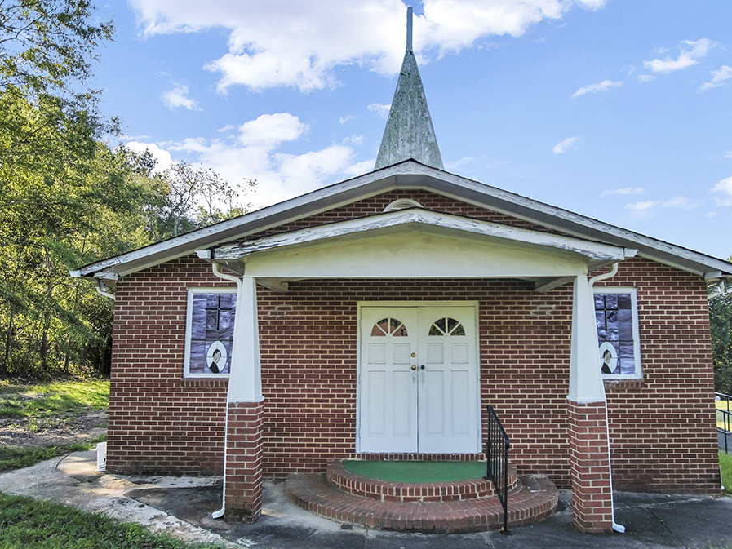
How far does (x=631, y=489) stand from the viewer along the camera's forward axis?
6445mm

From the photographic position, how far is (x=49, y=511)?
539 centimetres

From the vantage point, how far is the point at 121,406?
7.13 meters

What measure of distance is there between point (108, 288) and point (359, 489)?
16.5ft

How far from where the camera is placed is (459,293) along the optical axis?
6975mm

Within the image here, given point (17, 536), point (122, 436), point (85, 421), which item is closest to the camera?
point (17, 536)

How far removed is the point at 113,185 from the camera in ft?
50.5

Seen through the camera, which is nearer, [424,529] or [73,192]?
[424,529]

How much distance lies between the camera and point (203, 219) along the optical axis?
3285cm

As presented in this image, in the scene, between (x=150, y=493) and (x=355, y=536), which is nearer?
(x=355, y=536)

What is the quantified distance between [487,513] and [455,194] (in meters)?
4.15

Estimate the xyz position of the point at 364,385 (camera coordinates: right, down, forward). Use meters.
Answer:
(-0.02, 1.61, 7.00)

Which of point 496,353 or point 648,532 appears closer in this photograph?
point 648,532

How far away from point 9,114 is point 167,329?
9.06m

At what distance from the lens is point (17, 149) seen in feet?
41.2

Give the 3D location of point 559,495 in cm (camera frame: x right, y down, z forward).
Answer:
(254, 290, 620)

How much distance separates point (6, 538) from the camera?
460 cm

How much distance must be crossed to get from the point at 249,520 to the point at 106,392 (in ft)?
50.7

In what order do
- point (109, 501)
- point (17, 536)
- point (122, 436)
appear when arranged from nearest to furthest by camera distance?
point (17, 536), point (109, 501), point (122, 436)

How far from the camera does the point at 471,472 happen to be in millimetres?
6014

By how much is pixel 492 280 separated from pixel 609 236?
5.44ft

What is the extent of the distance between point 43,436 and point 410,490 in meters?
8.60

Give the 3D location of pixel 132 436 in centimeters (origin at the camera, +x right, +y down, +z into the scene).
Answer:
(-336, 233, 706)
